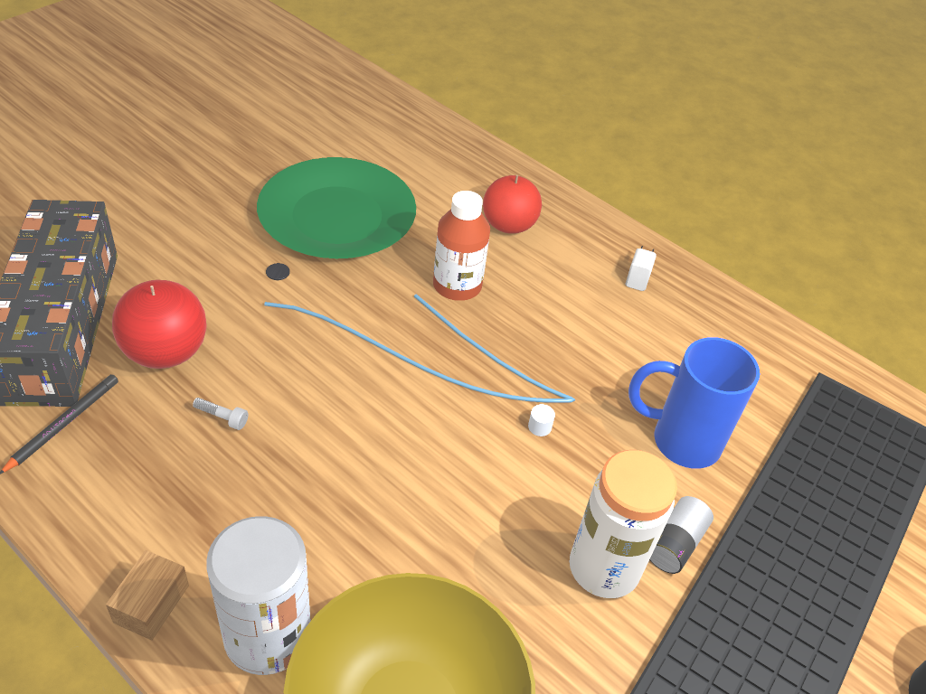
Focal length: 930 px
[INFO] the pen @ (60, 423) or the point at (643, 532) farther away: the pen @ (60, 423)
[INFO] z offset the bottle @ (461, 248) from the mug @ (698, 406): 0.126 m
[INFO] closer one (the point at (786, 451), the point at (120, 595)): the point at (120, 595)
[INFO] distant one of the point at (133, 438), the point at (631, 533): the point at (133, 438)
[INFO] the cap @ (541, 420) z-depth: 0.859 m
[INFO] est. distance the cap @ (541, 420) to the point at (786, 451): 0.230 m
